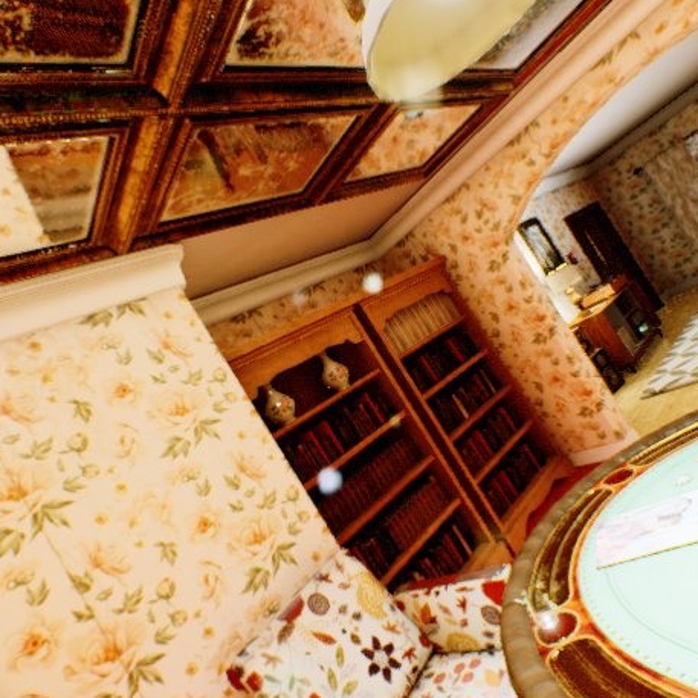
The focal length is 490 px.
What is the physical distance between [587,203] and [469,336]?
633 centimetres

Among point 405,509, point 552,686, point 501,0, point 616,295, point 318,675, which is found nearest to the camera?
point 552,686

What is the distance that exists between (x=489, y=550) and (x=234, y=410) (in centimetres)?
240

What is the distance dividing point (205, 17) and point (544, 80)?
3.12 meters

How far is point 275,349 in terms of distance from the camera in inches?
137

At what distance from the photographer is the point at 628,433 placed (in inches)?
180

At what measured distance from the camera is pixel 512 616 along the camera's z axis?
1.30m

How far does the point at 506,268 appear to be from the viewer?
15.2 feet

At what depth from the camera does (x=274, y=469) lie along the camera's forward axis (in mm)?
2805

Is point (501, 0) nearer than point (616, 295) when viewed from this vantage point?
Yes

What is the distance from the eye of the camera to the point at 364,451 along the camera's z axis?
160 inches

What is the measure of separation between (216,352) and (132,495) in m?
0.92

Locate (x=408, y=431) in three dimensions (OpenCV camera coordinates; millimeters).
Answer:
(497, 694, 4032)

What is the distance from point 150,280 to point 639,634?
269 cm

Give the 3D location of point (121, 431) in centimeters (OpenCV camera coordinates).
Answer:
(-114, 42, 245)

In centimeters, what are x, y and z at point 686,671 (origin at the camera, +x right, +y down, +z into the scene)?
(64, 61, 89)

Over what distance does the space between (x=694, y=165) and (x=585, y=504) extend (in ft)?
32.3

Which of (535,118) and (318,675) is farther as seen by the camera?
(535,118)

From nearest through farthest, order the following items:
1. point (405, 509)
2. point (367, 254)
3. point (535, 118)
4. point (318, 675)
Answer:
point (318, 675) < point (405, 509) < point (535, 118) < point (367, 254)

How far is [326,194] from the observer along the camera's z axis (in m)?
3.40

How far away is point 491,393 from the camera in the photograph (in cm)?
479

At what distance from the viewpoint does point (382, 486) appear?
3685mm
